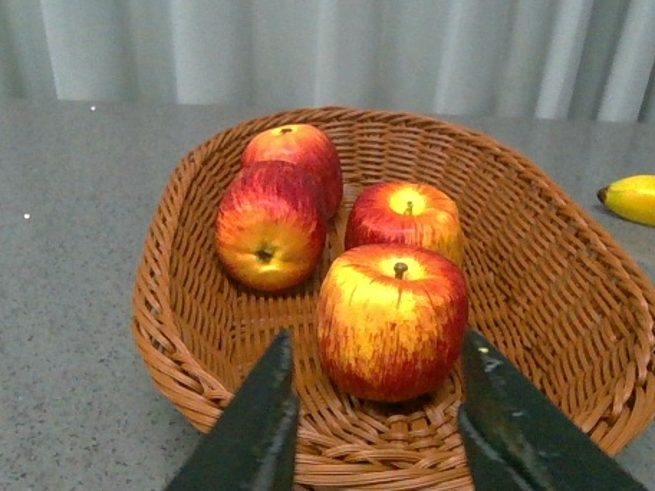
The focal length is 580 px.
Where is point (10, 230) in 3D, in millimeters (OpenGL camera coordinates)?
(-230, 11, -409)

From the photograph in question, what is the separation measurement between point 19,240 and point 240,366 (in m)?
0.216

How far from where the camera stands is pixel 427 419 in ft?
0.882

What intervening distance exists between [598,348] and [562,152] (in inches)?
14.41

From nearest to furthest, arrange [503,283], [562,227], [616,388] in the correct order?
[616,388]
[562,227]
[503,283]

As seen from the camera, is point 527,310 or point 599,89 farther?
point 599,89

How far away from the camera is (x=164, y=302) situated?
0.790 feet

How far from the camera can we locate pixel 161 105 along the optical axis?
65.1 centimetres

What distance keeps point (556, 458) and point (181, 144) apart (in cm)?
53.0

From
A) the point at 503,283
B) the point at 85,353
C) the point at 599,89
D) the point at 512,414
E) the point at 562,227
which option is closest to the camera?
the point at 512,414

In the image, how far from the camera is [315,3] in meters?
0.609

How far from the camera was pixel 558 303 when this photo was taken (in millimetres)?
307

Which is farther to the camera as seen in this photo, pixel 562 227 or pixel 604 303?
pixel 562 227

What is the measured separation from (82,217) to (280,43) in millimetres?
331

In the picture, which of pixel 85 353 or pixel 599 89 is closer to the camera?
pixel 85 353

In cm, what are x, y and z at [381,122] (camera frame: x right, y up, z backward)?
(4.3, 9.8, -45.2)

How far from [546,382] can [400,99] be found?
0.469 meters

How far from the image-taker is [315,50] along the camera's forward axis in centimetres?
63.6

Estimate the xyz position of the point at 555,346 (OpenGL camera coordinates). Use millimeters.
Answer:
(115, -51, -295)

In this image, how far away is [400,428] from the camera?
0.262 meters

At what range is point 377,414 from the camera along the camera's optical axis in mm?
267

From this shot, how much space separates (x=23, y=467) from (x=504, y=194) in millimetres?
315

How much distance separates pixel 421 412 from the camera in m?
0.270
